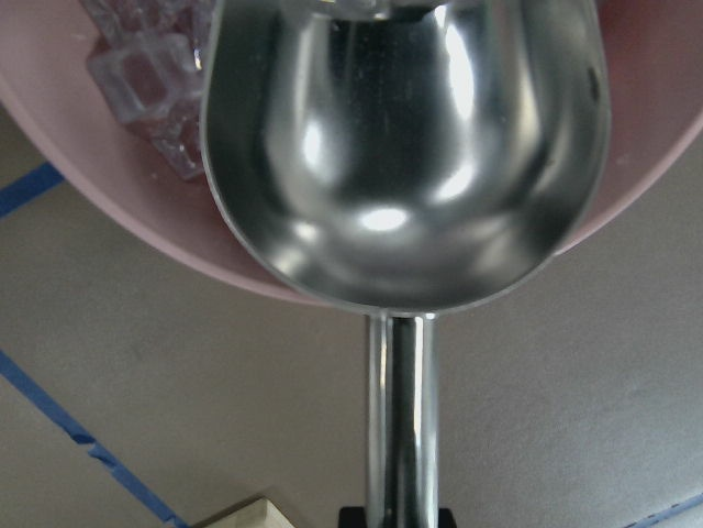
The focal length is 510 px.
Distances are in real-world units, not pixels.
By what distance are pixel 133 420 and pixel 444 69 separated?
0.799ft

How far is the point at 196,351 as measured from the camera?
0.26m

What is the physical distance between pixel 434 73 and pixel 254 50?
4.9cm

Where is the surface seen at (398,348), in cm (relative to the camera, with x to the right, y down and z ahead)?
(1.0, 1.9, 11.0)

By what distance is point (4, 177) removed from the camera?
215mm

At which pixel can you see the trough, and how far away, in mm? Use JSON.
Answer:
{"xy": [406, 143], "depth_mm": 139}

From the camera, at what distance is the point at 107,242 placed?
0.765ft

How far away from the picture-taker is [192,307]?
252mm

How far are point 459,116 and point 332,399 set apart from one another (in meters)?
0.19

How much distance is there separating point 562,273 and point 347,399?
13.6 centimetres

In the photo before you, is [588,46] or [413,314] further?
[588,46]

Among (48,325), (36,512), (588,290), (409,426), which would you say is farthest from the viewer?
(36,512)

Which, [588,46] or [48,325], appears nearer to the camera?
[588,46]

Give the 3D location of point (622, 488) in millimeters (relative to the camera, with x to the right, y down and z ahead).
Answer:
(184, 155, 347)

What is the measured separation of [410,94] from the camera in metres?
0.14

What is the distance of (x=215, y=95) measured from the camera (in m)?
0.13

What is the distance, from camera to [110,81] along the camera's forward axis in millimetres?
147

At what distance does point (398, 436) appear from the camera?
0.11 m
